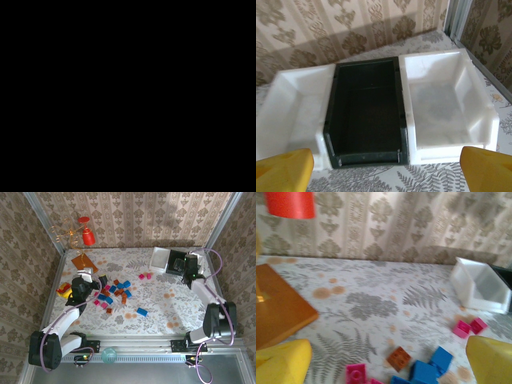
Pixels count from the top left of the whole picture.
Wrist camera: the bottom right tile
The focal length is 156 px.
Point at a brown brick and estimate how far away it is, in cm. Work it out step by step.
Location: (398, 358)
Opposite edges: (392, 366), (406, 351)
Size in the image = √((406 - 392)² + (366 - 351)²) = 21 px
True size ≈ 3.6 cm
Distance from the camera = focal length · true size / size in the image = 156 · 3.6 / 21 = 26.7 cm
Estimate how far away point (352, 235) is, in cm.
47.5
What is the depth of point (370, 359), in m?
0.285
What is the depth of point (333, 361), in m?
0.268
